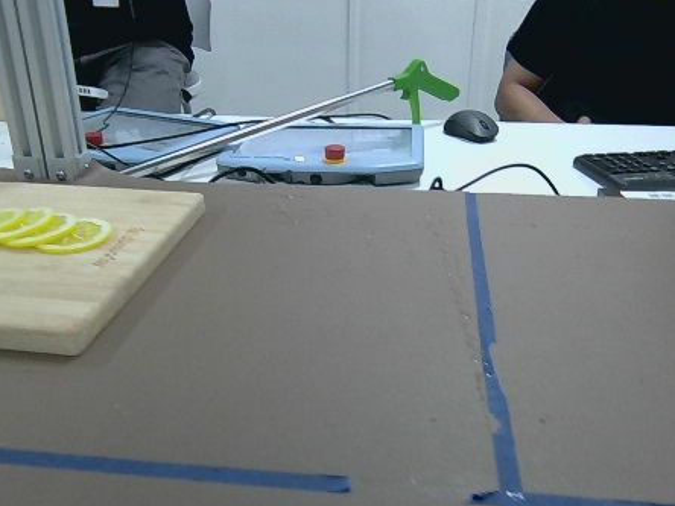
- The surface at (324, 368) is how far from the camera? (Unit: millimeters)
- about 398 millimeters
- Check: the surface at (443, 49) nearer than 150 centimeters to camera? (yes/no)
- no
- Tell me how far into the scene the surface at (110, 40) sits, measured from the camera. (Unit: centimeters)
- about 159.7 centimeters
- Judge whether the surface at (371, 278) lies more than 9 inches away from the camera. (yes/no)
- yes
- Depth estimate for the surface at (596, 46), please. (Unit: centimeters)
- about 148.5 centimeters
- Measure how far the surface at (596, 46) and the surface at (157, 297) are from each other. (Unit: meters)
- about 1.290 meters
